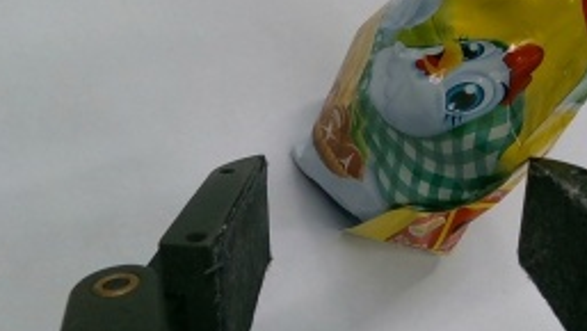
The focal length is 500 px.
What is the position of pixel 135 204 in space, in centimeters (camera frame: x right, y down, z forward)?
(-5.2, 1.3, 17.1)

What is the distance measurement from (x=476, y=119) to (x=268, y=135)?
3.77 inches

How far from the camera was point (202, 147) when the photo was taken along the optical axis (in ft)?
0.615

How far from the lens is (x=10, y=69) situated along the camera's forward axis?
18.4 cm

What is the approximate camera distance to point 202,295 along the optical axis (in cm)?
7.5

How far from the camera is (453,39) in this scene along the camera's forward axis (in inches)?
5.06

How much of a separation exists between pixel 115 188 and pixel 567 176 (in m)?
0.138

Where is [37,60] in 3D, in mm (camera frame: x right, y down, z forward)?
(-90, -37, 188)

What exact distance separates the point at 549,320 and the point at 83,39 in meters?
0.214

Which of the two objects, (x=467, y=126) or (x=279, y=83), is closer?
(x=467, y=126)

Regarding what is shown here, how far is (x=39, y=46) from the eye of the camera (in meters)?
0.191

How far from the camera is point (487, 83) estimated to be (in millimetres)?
119

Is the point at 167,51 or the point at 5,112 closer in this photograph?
the point at 5,112

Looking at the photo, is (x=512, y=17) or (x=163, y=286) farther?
(x=512, y=17)

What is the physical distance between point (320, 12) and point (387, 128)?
0.118 meters

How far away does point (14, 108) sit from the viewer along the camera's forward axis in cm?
17.7

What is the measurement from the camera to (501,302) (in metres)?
0.189

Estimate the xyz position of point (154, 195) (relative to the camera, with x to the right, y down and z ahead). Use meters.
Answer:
(-0.046, 0.010, 0.174)

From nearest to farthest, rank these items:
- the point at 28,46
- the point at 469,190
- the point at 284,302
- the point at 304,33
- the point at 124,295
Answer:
the point at 124,295, the point at 469,190, the point at 284,302, the point at 28,46, the point at 304,33

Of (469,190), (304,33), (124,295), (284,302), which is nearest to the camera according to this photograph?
(124,295)

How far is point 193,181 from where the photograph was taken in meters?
0.180

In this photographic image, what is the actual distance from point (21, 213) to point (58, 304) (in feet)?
0.104

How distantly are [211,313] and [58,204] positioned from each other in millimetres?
108
